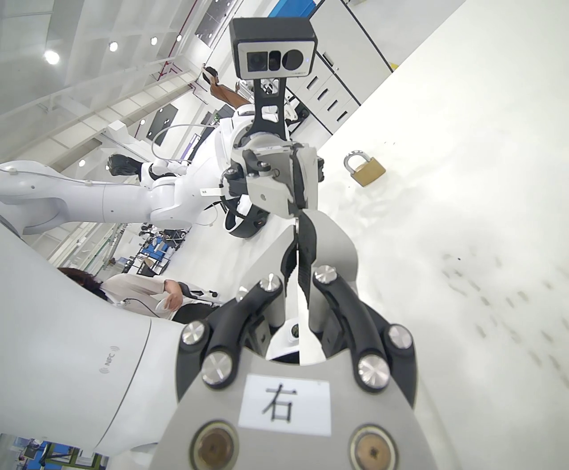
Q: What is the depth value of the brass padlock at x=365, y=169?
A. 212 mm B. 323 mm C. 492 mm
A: B.
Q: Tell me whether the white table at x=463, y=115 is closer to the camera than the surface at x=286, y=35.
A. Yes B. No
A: B.
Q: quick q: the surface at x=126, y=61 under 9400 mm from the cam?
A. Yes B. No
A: A.
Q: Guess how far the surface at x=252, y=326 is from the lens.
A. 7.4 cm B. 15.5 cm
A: A.
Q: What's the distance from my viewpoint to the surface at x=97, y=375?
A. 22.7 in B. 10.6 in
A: B.
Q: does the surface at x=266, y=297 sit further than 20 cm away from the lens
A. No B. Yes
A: A.
